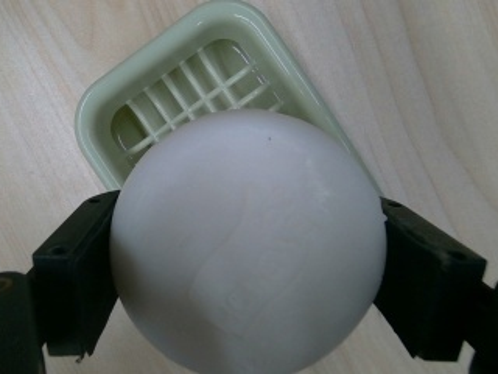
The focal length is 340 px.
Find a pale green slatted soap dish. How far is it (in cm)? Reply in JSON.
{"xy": [218, 66], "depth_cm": 13.0}
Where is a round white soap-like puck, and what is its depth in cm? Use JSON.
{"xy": [249, 239], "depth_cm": 6.8}
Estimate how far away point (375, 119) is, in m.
0.15
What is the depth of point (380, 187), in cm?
15.6
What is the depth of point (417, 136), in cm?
15.2
